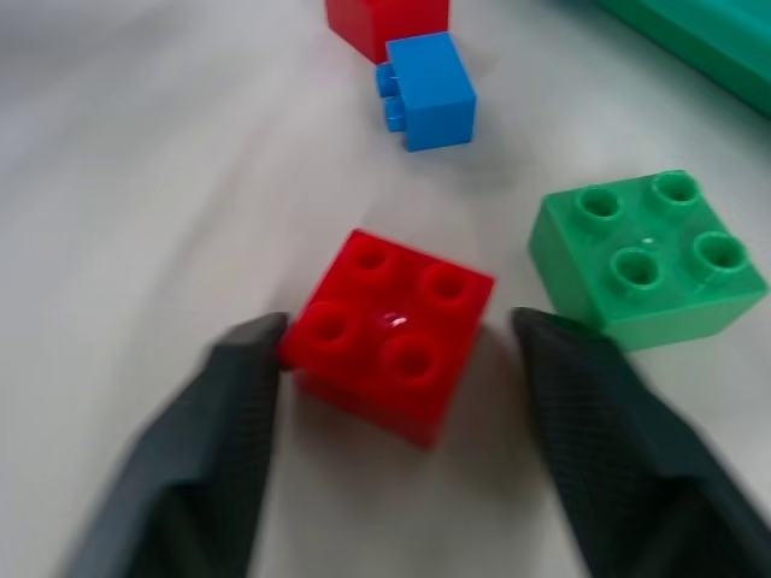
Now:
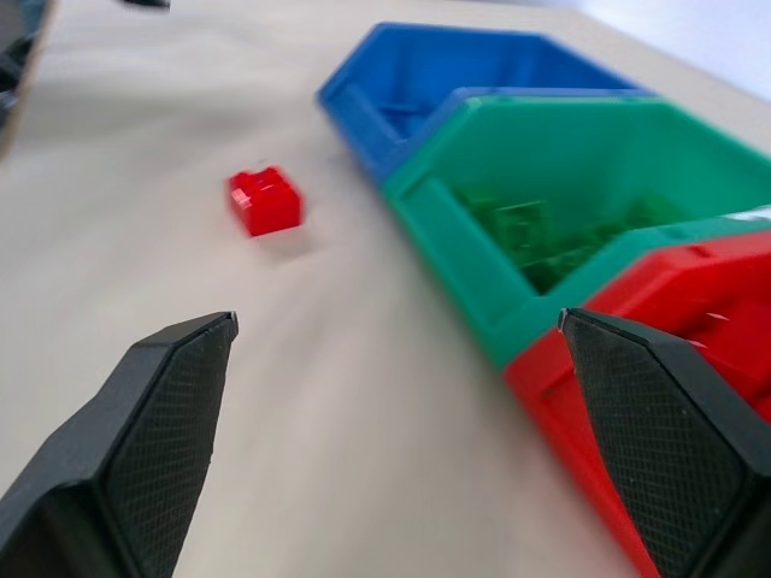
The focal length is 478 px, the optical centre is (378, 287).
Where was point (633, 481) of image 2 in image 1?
on the gripper
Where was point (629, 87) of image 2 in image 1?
out of view
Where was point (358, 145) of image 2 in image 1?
out of view
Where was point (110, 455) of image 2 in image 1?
on the gripper
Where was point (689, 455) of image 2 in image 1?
on the gripper
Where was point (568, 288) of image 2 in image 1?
out of view
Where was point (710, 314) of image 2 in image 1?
out of view
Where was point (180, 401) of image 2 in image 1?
on the gripper
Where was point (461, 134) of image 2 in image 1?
out of view
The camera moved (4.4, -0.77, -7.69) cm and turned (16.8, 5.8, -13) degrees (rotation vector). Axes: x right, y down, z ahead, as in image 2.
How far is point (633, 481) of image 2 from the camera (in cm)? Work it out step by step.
Same point in image 1: it moves with the camera, so can't triangulate
Depth by eye ~ 7.7 cm
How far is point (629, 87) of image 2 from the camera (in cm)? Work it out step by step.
Same point in image 1: out of view, so can't triangulate
Depth by eye ~ 28.6 cm
